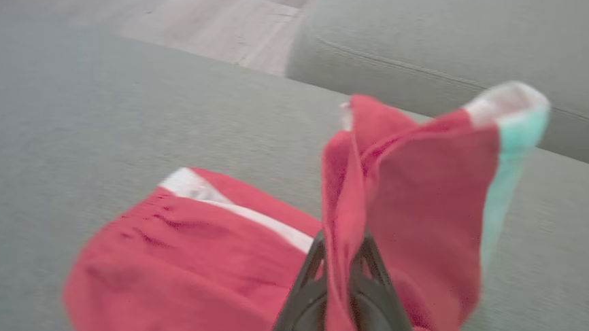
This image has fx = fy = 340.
- Compare the depth of pixel (210, 26) and pixel (191, 296); which is closer to the camera?
- Pixel (191, 296)
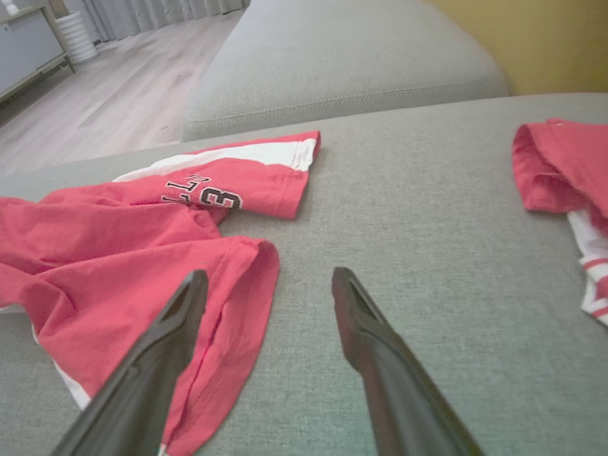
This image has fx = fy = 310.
- Compare the depth of pixel (292, 19) and pixel (263, 270); which is closer to the camera?
- Pixel (263, 270)
